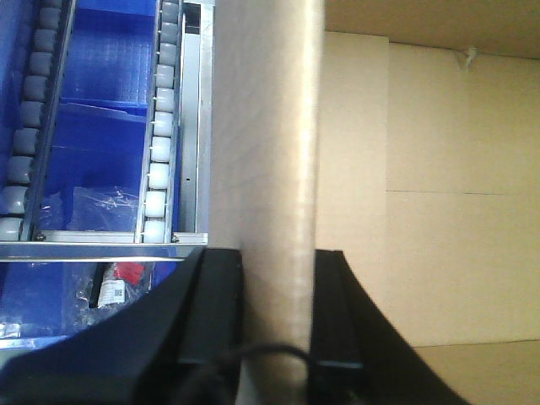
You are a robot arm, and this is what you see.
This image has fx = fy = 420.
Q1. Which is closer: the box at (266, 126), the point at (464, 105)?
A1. The box at (266, 126) sits closer.

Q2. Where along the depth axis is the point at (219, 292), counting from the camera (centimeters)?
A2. The camera is 9.3cm from the point at (219, 292).

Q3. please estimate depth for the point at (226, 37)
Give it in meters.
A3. Roughly 0.146m.

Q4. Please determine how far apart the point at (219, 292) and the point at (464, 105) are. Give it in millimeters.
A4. Roughly 358mm.

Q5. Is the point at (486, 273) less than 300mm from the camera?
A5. No.

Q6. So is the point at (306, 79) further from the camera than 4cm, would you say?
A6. Yes.

